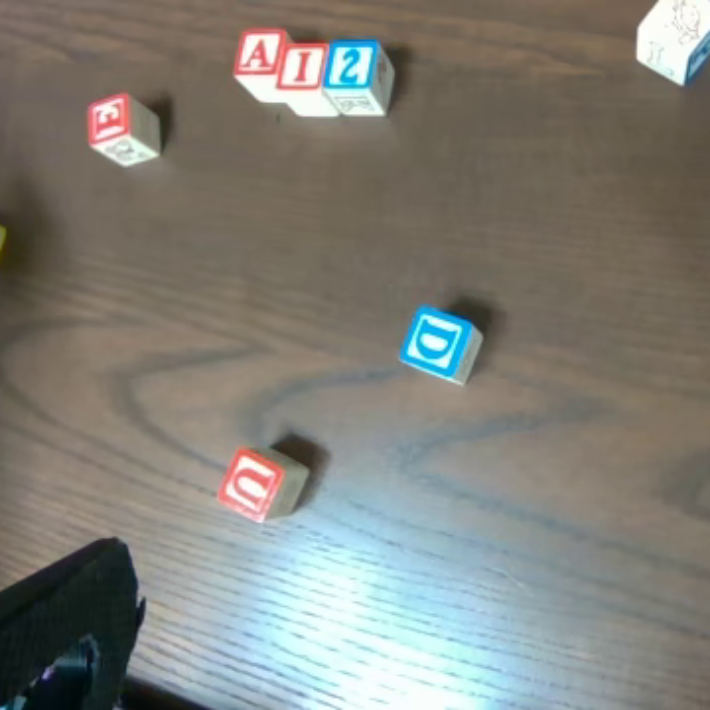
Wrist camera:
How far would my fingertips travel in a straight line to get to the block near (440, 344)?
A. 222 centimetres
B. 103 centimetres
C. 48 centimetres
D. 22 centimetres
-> D.
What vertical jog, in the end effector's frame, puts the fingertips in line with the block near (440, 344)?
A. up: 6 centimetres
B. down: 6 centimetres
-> B.
